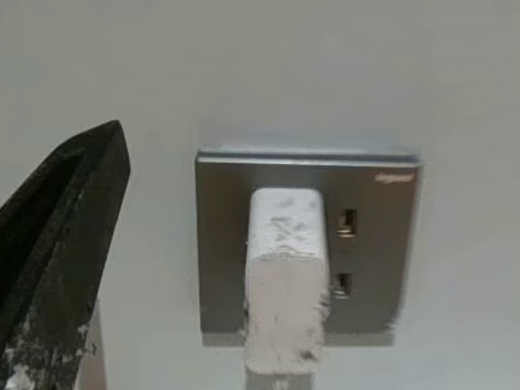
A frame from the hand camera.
Which side of the dark grey wall socket, right or left from the camera's view, can a gripper come in from sideways with no risk of bumping the white adapter? Answer: Right
Suppose I flip the picture like a mirror. Where does the white adapter land relative to the dark grey wall socket: left or right? Answer: Right
